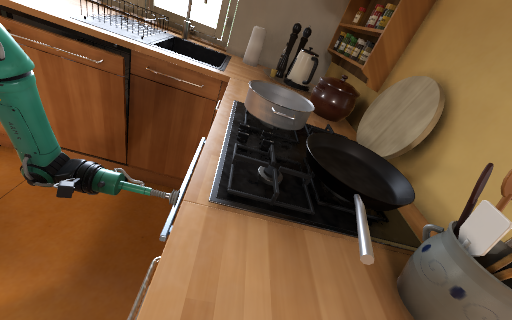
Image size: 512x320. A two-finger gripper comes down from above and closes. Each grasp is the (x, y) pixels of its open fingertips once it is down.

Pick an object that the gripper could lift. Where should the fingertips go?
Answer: [[260, 190], [283, 199]]

